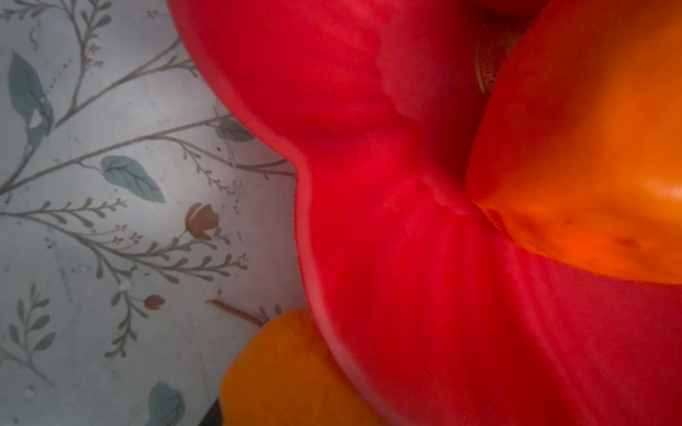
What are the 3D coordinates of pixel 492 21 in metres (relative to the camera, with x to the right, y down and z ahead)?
(0.057, -0.068, 0.126)

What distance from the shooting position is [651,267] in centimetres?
8.0

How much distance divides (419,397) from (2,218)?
13.6 centimetres

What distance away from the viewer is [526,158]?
0.083m

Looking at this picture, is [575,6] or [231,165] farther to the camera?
[231,165]

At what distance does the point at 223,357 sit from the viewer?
0.104 metres

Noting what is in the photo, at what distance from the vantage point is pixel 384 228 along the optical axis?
0.090 meters

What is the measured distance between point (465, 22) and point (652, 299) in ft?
0.373

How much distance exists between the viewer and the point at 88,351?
0.095 metres

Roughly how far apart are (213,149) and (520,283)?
116 millimetres

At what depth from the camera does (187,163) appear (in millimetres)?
104

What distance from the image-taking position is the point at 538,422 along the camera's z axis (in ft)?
0.254

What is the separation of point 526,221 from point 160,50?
12.6 centimetres

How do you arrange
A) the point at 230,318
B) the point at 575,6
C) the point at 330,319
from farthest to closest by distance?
the point at 230,318
the point at 575,6
the point at 330,319

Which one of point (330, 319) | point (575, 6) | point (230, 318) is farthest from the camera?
point (230, 318)

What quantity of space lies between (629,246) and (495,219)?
31 mm

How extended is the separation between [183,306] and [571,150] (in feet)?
0.385

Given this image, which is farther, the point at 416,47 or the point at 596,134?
the point at 416,47

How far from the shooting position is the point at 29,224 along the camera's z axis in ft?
0.303

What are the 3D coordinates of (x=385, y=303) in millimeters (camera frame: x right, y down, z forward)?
(11, 21, 78)

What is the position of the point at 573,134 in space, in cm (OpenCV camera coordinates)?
(5.0, -1.6, 7.2)

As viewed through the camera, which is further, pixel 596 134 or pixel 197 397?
pixel 197 397

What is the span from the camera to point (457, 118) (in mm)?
122
